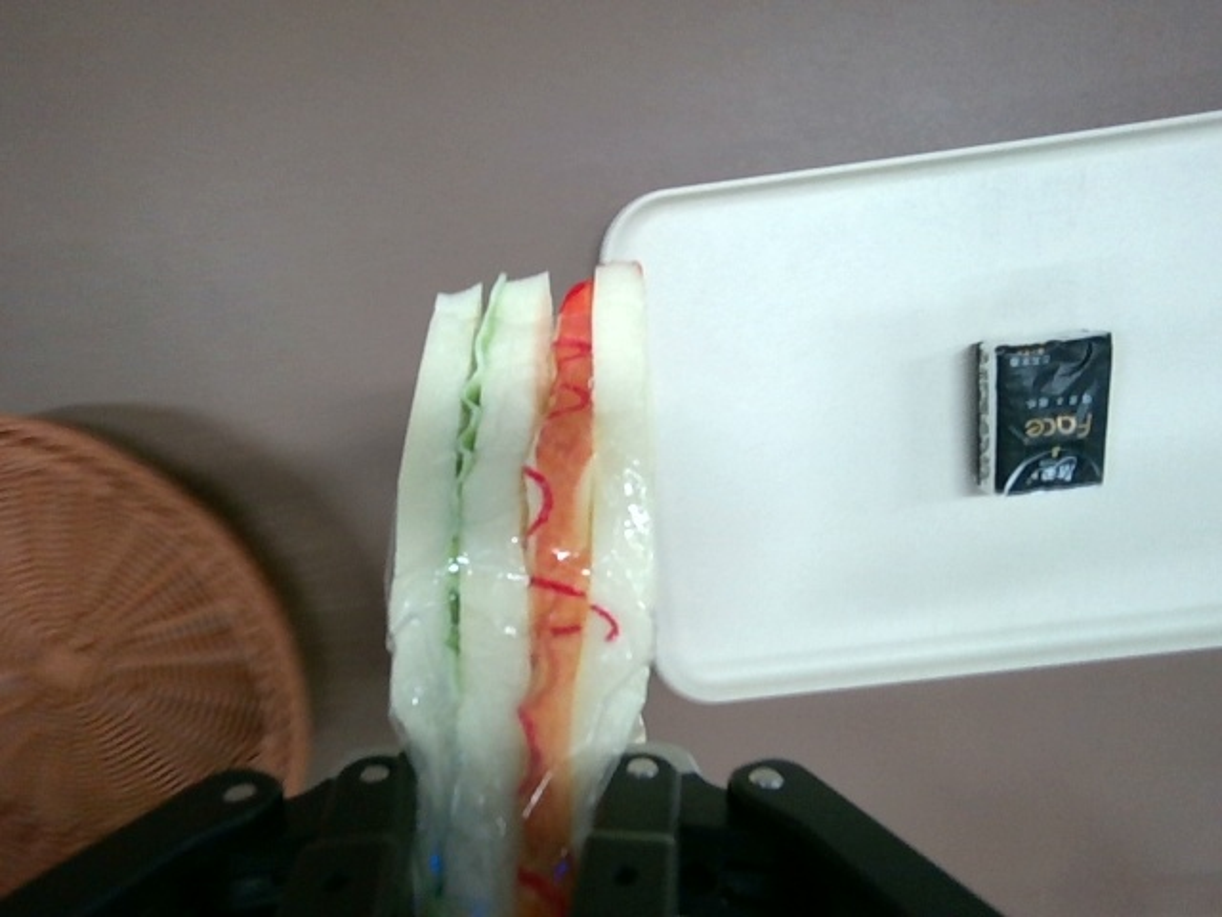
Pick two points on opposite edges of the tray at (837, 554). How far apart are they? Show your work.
Real span: about 27.2 cm
Edges: (908, 160), (977, 671)
Apparent span = sqrt((977 - 908)^2 + (671 - 160)^2) = 516 px
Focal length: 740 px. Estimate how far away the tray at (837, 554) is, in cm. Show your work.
Depth = focal length * real span / apparent span = 740 * 27.2 / 516 = 39.0 cm
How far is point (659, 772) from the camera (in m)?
0.115
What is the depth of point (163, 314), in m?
0.376
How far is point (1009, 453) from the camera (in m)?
0.358
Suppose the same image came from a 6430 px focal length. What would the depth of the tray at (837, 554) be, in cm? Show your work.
Depth = focal length * real span / apparent span = 6430 * 27.2 / 516 = 338.9 cm
